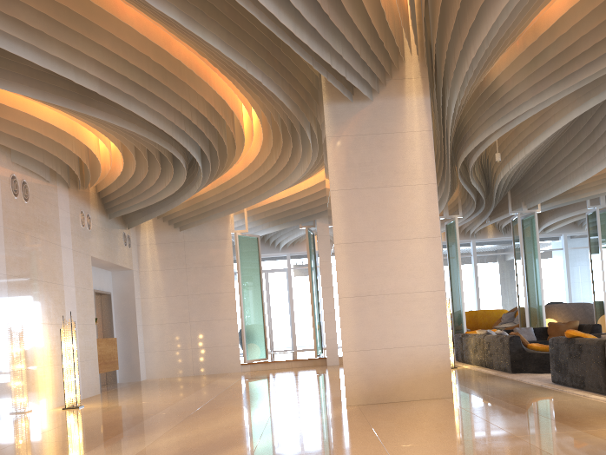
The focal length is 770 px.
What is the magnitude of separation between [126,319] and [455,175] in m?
8.32

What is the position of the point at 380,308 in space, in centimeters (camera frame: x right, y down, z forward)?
(90, 94, 884)

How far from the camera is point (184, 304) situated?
736 inches

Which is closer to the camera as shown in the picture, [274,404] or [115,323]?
[274,404]

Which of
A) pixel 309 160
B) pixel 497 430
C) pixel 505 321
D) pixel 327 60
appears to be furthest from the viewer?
pixel 505 321

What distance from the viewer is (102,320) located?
17.8m

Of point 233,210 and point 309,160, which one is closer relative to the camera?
point 309,160

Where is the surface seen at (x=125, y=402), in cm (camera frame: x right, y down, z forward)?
(-275, 270, 1185)

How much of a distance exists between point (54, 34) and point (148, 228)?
12.0 m

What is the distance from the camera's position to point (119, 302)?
59.5 ft

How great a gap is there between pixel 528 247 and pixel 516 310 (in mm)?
3213

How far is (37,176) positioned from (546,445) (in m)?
9.48

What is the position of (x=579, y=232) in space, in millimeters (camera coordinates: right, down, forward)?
(9397, 148, 25861)

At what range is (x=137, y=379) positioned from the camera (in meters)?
17.9

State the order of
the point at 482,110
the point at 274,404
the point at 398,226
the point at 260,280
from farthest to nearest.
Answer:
the point at 260,280 > the point at 482,110 > the point at 274,404 > the point at 398,226

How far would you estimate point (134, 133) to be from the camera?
33.5ft

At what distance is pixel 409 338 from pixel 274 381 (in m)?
5.71

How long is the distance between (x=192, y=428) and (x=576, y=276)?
2117cm

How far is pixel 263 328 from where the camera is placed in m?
19.4

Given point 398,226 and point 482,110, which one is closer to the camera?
point 398,226

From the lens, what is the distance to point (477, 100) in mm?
10972

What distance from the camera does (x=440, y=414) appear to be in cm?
723

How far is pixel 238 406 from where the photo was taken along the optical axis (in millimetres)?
9678
